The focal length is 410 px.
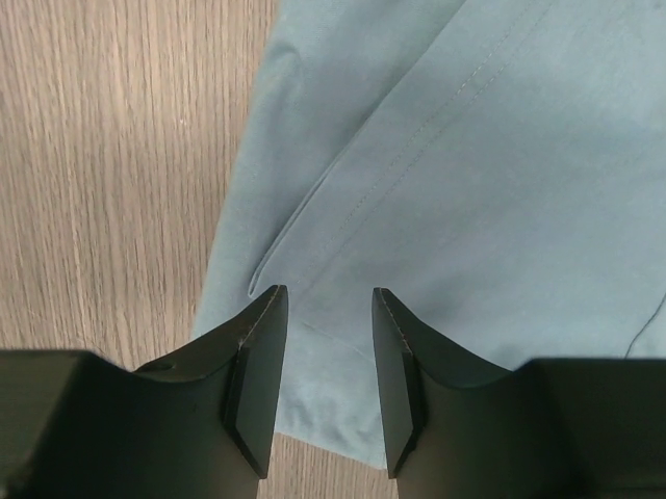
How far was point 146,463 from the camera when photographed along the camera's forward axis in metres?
0.05

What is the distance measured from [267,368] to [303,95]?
108mm

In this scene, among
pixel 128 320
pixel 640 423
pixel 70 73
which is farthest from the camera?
pixel 128 320

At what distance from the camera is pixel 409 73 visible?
159 mm

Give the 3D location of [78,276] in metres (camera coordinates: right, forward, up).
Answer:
(-0.113, 0.178, -0.012)

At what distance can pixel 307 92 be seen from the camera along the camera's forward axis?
0.536 feet

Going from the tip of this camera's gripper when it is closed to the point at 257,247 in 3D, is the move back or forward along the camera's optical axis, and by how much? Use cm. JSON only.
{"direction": "forward", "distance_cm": 3.3}

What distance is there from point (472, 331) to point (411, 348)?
132 mm

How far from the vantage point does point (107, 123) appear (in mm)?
160

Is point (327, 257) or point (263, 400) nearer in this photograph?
point (263, 400)

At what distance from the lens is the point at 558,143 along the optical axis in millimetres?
167

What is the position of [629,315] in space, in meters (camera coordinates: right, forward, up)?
(0.148, 0.203, -0.033)

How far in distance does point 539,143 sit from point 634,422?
0.16 metres

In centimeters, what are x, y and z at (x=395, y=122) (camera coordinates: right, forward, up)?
(2.5, 16.8, 5.3)

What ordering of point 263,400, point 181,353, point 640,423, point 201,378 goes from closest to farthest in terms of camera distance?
point 640,423 < point 201,378 < point 181,353 < point 263,400

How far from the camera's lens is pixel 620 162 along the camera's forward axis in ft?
0.56

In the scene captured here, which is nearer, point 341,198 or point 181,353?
point 181,353

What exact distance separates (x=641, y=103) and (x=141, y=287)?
0.733 feet

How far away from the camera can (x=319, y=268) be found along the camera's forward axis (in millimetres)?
189

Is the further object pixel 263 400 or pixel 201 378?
pixel 263 400

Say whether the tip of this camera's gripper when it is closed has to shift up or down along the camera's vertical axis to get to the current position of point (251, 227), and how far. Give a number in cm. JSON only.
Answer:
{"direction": "up", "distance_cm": 2.8}

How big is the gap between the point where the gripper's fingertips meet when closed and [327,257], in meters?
0.04

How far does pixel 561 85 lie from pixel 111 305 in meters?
0.21

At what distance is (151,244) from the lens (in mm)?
177

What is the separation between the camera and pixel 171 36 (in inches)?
6.06

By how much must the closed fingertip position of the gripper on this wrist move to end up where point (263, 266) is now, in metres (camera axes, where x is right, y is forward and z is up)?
(-0.029, 0.035, 0.010)

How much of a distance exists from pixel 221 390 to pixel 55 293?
15.1cm
